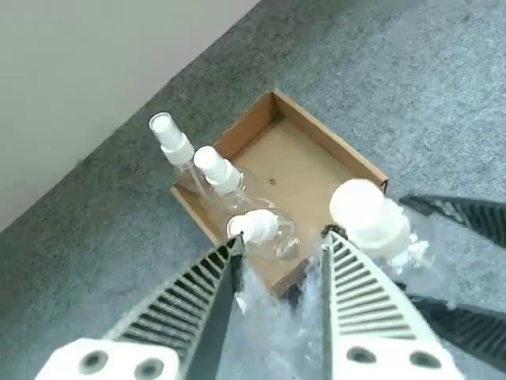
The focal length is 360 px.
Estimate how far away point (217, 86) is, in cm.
44.9
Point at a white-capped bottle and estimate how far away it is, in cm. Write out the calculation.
Position in the image: (176, 146)
Opposite edges: (170, 162), (194, 149)
Apparent size = sqrt((194 - 170)**2 + (162 - 149)**2) = 27 px
Physical size ~ 2.2 cm
Depth = focal length * physical size / apparent size = 360 * 2.2 / 27 = 29.3 cm
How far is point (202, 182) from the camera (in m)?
0.332
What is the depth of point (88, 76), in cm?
40.5
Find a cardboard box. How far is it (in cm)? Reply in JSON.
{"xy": [299, 161], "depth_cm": 38.0}
